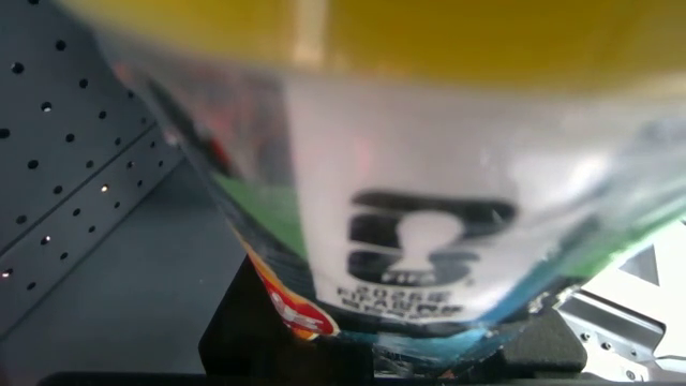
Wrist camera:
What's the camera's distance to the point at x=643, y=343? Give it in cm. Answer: About 32.4 cm
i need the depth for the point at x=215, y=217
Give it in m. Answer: About 0.295 m
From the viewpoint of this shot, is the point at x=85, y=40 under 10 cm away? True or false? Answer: False
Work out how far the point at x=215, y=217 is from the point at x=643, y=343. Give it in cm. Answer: About 41.0 cm
